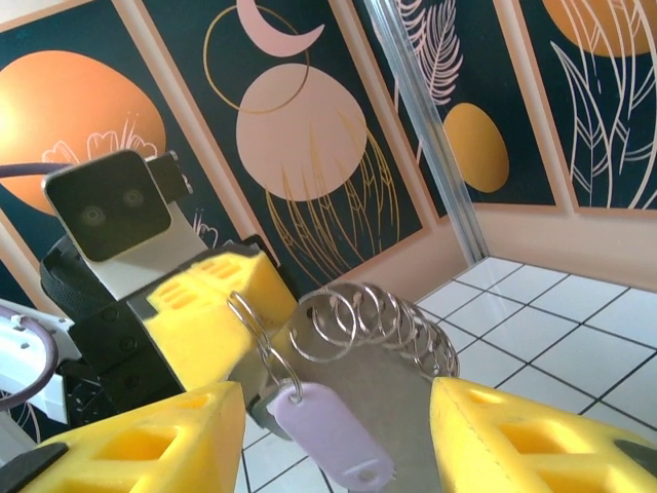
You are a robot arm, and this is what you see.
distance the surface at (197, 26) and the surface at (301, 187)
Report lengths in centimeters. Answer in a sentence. In the real scene, the surface at (197, 26) and the surface at (301, 187) are separated by 32.7 centimetres, point to point.
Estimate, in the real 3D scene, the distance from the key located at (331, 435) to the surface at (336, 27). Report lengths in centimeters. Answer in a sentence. A straight line from the key located at (331, 435) to the surface at (336, 27) would be 79.2 centimetres long.
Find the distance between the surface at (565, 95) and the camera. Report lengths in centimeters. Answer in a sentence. The surface at (565, 95) appears at a camera distance of 55.0 centimetres.
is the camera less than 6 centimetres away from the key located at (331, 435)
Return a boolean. False
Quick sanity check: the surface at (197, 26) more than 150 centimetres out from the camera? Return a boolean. False
